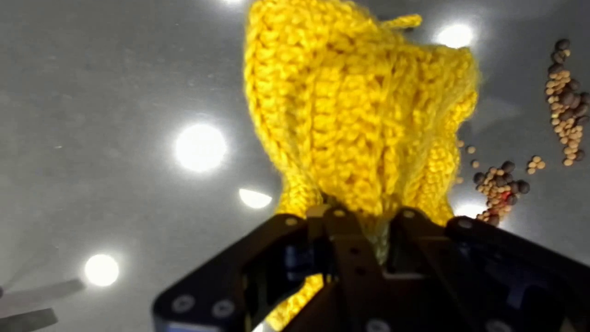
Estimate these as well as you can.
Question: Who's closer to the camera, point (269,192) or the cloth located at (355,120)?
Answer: cloth located at (355,120)

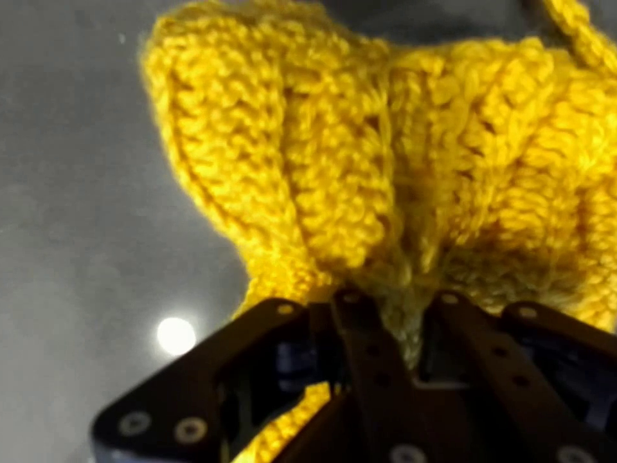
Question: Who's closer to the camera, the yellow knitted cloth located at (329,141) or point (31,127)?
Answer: yellow knitted cloth located at (329,141)

